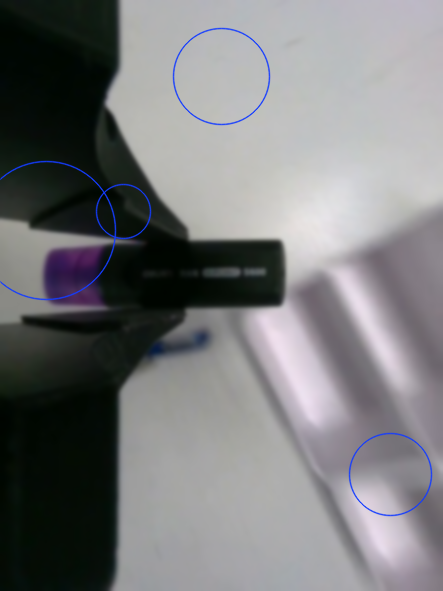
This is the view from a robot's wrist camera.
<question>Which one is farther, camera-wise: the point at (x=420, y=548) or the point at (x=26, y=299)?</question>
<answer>point at (x=26, y=299)</answer>
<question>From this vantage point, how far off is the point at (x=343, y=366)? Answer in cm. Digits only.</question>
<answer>23.9</answer>
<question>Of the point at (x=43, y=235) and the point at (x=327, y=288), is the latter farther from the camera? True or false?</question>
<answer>False</answer>
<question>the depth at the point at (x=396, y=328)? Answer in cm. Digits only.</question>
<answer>23.4</answer>
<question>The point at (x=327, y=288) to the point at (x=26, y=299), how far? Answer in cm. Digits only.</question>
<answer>22.8</answer>
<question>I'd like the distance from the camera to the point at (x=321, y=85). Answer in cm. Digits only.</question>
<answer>25.0</answer>
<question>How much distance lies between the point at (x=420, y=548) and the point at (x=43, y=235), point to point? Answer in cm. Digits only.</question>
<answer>34.1</answer>
